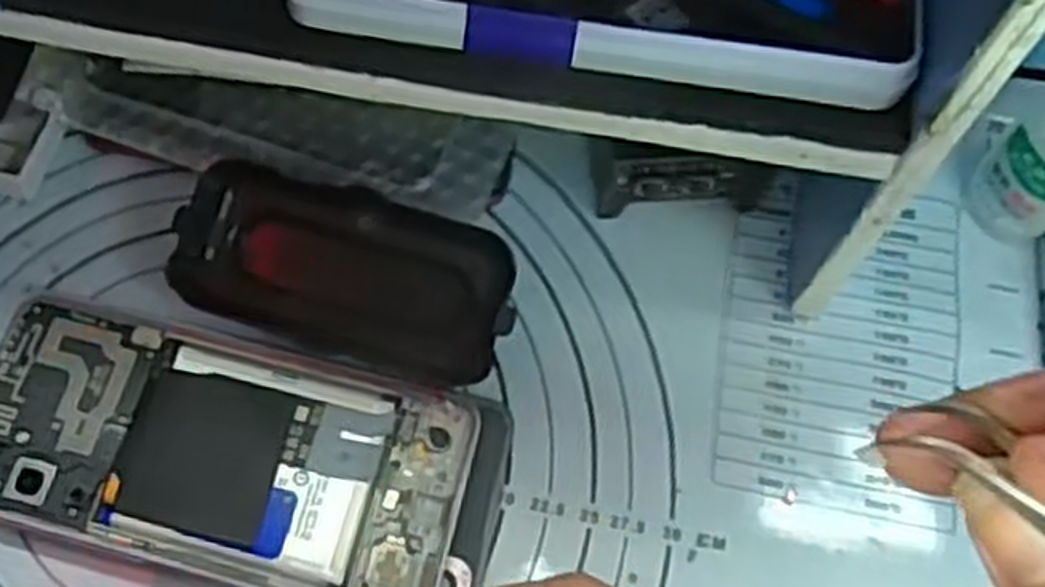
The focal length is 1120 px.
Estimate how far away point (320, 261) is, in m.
0.357
